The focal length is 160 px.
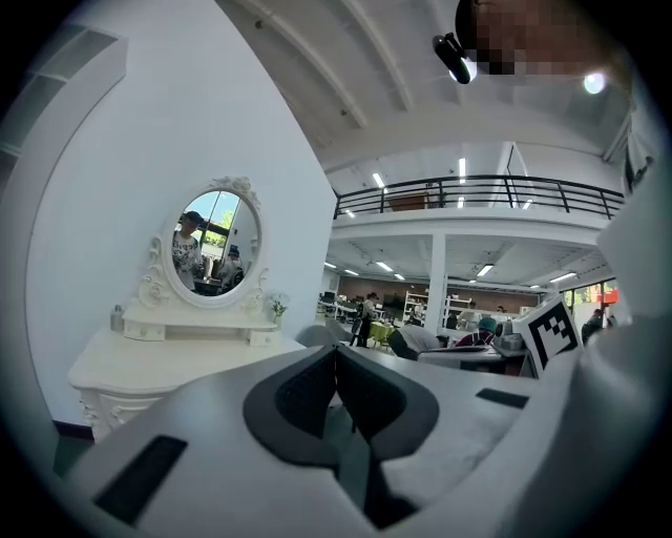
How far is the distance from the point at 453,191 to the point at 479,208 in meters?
0.960

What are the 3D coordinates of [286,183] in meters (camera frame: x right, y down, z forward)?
(-0.359, -0.613, 1.032)

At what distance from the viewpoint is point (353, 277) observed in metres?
6.073

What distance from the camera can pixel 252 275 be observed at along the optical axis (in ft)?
2.818

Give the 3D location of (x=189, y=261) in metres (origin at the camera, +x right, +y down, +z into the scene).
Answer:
(-0.709, -0.037, 0.607)

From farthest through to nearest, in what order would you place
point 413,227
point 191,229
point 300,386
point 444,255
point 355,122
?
point 355,122 > point 413,227 > point 444,255 > point 191,229 > point 300,386

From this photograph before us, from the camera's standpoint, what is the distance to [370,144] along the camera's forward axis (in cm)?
377.3

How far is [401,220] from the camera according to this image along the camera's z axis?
122.88 inches

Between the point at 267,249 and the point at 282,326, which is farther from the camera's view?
the point at 282,326

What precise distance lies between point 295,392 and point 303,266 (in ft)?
4.040

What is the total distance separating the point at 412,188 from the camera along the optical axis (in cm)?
362.4

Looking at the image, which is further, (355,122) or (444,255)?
(355,122)

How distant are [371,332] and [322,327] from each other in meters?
3.327

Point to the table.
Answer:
(156, 361)

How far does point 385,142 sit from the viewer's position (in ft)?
11.714

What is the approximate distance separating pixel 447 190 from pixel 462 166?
1448mm

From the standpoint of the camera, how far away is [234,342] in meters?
0.682

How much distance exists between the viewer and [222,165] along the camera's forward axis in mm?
644
